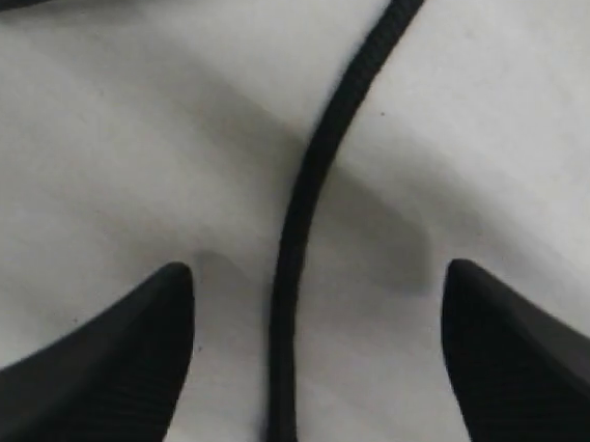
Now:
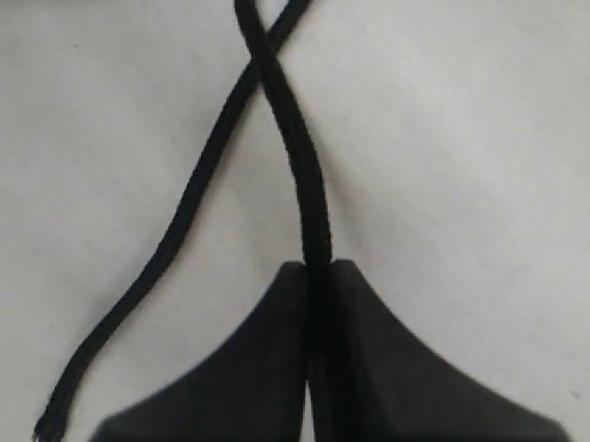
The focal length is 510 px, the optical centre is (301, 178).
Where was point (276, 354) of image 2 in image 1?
on the gripper
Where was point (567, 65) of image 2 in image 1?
out of view
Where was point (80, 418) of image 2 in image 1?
out of view
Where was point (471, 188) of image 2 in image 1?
out of view
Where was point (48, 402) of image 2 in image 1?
out of view
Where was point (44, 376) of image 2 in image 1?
out of view
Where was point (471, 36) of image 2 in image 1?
out of view
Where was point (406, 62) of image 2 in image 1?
out of view
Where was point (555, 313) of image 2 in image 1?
out of view
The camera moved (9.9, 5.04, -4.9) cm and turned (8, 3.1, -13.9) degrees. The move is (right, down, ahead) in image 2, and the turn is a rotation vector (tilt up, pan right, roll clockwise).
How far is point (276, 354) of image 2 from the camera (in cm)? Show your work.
Match in image 1: it moves with the camera, so can't triangulate
Depth ~ 7.5 cm
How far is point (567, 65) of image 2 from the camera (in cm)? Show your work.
Match in image 1: out of view, so can't triangulate
Depth ~ 18.0 cm
